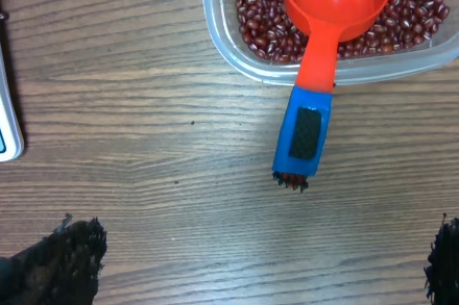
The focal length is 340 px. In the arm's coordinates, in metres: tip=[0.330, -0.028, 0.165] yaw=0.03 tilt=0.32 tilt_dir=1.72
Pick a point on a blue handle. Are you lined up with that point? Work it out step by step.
Blue handle: pixel (296, 157)
Where the gripper would land: (278, 169)
Offset right in the image ≈ 0.009 m
Offset up in the image ≈ 0.006 m
Image right, in the arm's axes = (cos(yaw), sin(yaw)) = (cos(0.03), sin(0.03)) = (1.000, 0.030)
Image up, in the arm's axes = (-sin(yaw), cos(yaw)) = (-0.030, 1.000)
Move = offset right × image right + offset up × image up = 0.009 × (1.000, 0.030) + 0.006 × (-0.030, 1.000) = (0.009, 0.006) m
Goal = tip + move = (0.330, -0.028) + (0.009, 0.006) = (0.339, -0.022) m
Distance to move = √(0.009² + 0.006²) = 0.011 m
Lined up (within 0.02 m)? 0.011 < 0.02, so yes
